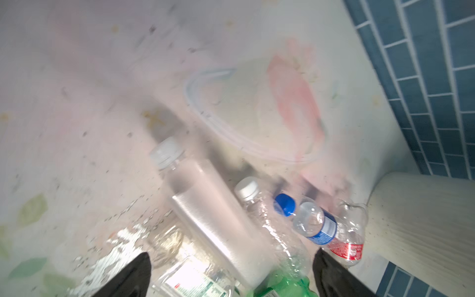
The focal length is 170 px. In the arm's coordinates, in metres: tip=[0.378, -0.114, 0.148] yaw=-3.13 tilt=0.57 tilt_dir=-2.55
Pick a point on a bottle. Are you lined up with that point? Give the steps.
Bottle: at (206, 208)
Going straight down, the gripper lands at: (190, 205)
Offset right in the picture: about 0.016 m
Offset up in the picture: about -0.005 m
Picture right, in the arm's axes = (cos(yaw), sin(yaw)) = (cos(-3.13), sin(-3.13)) = (-1.000, -0.012)
Picture up, in the arm's axes = (-sin(yaw), cos(yaw)) = (0.012, -1.000)
Move = offset right * picture right + offset up * picture up = 0.016 * (-1.000, -0.012) + (-0.005) * (0.012, -1.000) = (-0.016, 0.005) m
New position = tip + move = (0.378, -0.114) + (-0.016, 0.005) = (0.362, -0.109) m
Length of the move = sqrt((-0.016)^2 + 0.005^2) = 0.017 m
Lined up (within 0.02 m)? 0.017 < 0.02, so yes
